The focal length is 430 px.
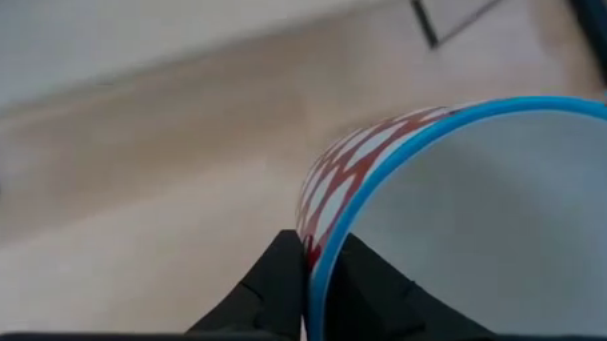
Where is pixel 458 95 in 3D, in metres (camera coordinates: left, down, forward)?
(-0.145, -0.071, 0.421)

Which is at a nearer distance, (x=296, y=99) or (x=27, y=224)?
(x=27, y=224)

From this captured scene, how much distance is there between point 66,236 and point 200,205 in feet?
0.337

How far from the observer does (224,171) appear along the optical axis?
1.140ft

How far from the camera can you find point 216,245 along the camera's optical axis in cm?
33.6

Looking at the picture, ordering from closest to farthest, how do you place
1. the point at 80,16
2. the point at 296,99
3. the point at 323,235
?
the point at 323,235 → the point at 80,16 → the point at 296,99

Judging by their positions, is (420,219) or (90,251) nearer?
(420,219)

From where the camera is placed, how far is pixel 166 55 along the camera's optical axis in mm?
201

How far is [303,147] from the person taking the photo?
1.209 ft

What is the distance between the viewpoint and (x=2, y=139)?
30.5cm

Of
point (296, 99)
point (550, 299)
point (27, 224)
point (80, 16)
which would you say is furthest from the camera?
point (296, 99)

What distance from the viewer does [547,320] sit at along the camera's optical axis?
4.86 inches

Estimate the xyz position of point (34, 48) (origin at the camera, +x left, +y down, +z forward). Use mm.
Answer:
(122, -55, 186)

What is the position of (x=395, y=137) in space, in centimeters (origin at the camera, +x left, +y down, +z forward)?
(-1.8, -0.7, 9.0)

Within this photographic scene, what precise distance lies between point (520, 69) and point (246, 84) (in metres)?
0.276

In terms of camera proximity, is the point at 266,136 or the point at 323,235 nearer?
the point at 323,235

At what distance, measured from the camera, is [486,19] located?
445 millimetres

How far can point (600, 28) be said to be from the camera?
46.6 centimetres

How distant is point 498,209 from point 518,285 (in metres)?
0.023

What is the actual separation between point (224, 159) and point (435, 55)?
22.5cm

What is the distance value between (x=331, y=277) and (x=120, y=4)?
0.179 m

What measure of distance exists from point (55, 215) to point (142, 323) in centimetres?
10.4

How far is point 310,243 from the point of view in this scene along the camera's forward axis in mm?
91
